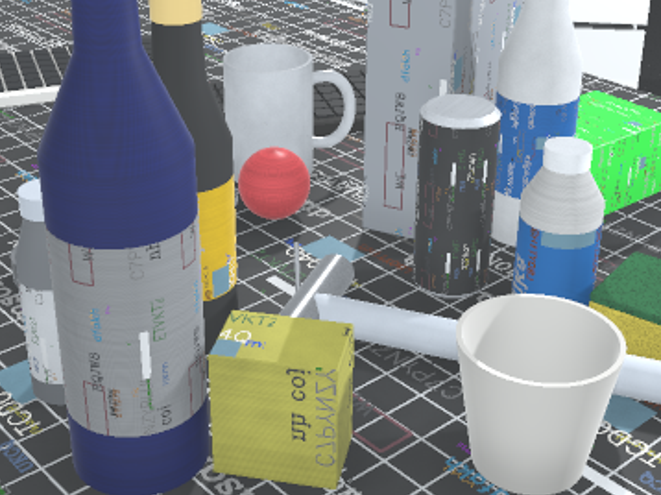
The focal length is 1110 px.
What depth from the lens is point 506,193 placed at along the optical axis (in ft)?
2.717

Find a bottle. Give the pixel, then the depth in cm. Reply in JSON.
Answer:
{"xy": [560, 224], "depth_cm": 70.3}

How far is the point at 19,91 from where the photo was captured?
108.6cm

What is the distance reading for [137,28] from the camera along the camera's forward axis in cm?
50.8

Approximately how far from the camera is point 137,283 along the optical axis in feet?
1.758

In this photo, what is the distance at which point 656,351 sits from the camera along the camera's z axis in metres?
0.697

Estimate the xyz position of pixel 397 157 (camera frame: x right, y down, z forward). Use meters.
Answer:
(0.050, -0.067, 0.827)

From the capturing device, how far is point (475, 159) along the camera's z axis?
0.723m

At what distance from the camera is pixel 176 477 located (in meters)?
0.601

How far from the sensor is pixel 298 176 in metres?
0.852

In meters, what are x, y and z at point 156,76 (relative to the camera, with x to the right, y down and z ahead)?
(-0.082, -0.081, 0.522)

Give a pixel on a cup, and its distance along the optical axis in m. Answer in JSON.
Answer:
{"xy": [527, 416], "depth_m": 0.567}

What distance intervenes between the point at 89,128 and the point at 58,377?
20.6 cm
